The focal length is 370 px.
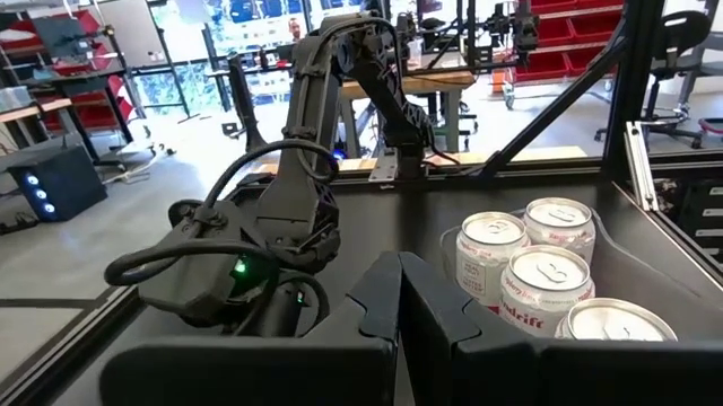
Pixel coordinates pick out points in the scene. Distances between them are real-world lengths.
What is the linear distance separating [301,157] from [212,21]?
4260 millimetres

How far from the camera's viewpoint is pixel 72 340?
0.437 metres

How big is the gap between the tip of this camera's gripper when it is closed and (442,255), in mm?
423

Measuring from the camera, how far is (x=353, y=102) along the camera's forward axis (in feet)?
6.519

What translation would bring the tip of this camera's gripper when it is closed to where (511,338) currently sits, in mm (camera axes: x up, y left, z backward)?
(-2, -13, 51)

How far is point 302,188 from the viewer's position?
33.1cm

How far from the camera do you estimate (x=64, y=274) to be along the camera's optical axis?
2.110 metres

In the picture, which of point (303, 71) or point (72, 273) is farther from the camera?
point (72, 273)

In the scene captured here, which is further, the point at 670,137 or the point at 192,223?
the point at 670,137

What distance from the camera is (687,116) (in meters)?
3.116

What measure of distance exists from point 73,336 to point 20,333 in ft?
6.019

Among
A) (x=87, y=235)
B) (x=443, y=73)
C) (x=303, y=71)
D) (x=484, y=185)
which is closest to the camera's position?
(x=303, y=71)

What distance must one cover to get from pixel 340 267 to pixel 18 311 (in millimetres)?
2218

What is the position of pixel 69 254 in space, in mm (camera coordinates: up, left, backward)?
(-308, 1899, -2327)

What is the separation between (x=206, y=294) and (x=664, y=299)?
1.495 ft

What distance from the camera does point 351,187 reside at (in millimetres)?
756

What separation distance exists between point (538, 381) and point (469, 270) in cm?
30.1

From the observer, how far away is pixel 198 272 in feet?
0.729

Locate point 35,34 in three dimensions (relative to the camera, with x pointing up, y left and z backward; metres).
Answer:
(1.597, 3.055, -3.368)

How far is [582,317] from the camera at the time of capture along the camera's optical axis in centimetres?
22.7

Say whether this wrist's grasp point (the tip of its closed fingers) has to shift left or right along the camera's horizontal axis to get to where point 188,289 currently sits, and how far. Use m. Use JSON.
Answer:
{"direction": "left", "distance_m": 0.116}

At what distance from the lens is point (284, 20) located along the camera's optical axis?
150.17 inches

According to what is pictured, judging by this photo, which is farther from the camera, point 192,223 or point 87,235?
point 87,235

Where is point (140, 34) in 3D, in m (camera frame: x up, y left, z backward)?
(1.787, 2.329, -3.759)

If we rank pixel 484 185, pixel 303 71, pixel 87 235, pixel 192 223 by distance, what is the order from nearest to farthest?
pixel 192 223, pixel 303 71, pixel 484 185, pixel 87 235

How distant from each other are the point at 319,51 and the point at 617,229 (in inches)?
18.57

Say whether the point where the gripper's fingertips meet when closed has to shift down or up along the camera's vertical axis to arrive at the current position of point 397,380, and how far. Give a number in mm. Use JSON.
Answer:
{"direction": "down", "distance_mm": 149}
